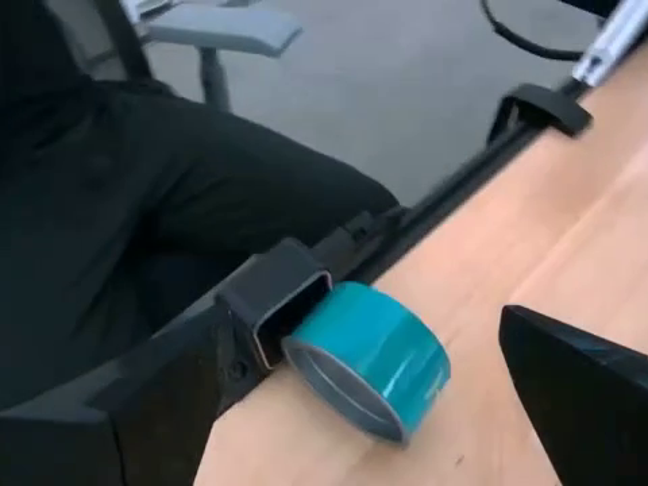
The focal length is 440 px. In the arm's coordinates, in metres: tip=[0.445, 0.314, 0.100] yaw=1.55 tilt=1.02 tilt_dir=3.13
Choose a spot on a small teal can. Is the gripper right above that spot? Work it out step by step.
Small teal can: pixel (363, 350)
Spot straight below the gripper: (355, 437)
Offset right in the image ≈ 0.002 m
Offset up in the image ≈ 0.017 m
Image right, in the arm's axes = (cos(yaw), sin(yaw)) = (cos(1.55), sin(1.55)) = (0.021, 1.000)
Image up, in the arm's axes = (-sin(yaw), cos(yaw)) = (-1.000, 0.021)
Move = offset right * image right + offset up * image up = 0.002 * (0.021, 1.000) + 0.017 * (-1.000, 0.021) = (-0.017, 0.002) m
New position = tip + move = (0.445, 0.314) + (-0.017, 0.002) = (0.428, 0.316) m
Length of the move = sqrt((-0.017)^2 + 0.002^2) = 0.017 m
Lined up (within 0.02 m)? 0.017 < 0.02, so yes
